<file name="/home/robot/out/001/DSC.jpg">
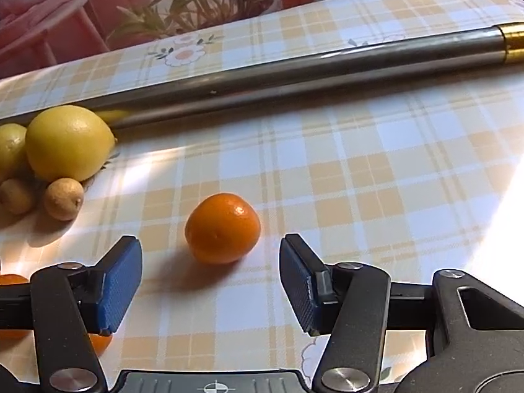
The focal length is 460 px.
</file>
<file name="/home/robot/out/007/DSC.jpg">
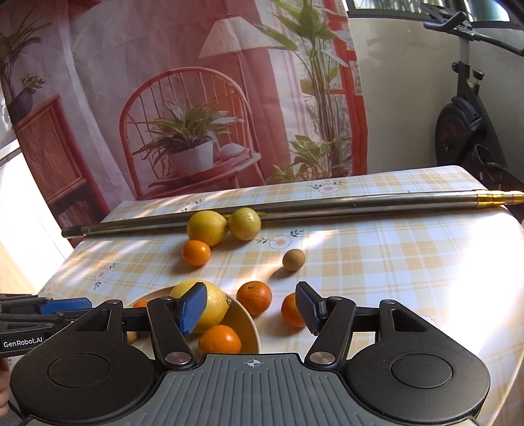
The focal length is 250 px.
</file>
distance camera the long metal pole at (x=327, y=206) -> Looks like 0.345 m.
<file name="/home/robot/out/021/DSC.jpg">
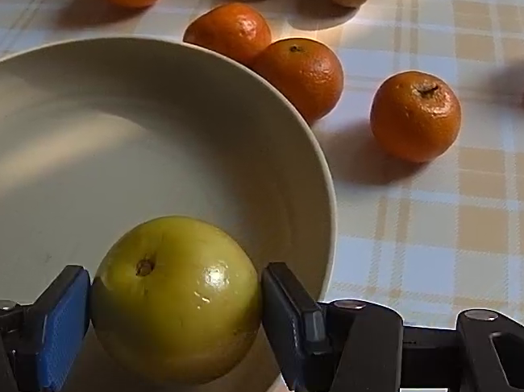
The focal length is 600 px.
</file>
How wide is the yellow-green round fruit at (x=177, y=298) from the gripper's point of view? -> Approximately 0.037 m.
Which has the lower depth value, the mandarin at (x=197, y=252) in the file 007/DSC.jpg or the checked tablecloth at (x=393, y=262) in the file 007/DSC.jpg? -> It's the checked tablecloth.
